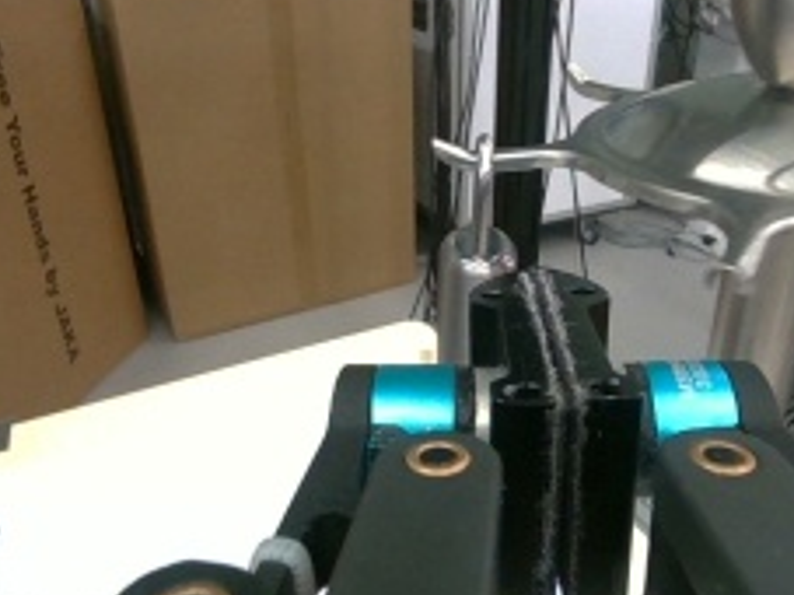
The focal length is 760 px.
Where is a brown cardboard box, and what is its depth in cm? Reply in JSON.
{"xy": [260, 54], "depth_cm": 183.1}
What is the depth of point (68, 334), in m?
1.71
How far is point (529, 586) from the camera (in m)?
0.09
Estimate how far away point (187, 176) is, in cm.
184.5
